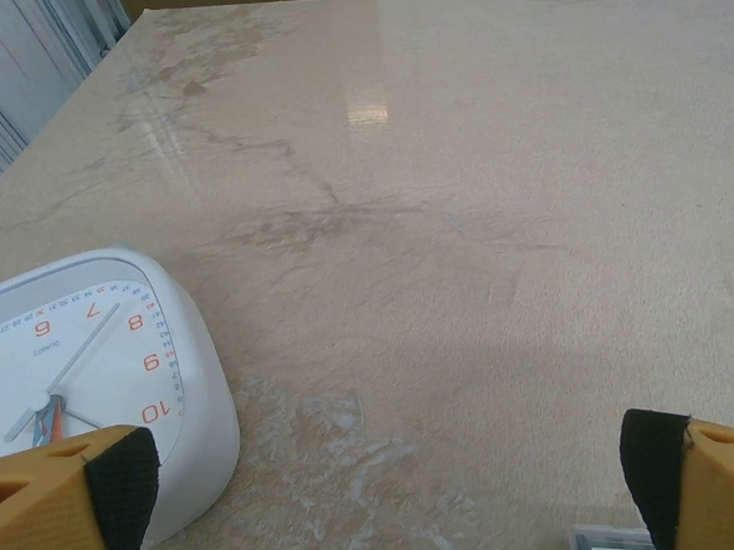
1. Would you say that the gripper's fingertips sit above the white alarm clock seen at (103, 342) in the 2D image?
No.
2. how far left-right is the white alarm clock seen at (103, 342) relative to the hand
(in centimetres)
Left: 8.7 cm.
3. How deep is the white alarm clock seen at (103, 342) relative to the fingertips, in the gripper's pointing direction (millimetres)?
Roughly 51 mm.
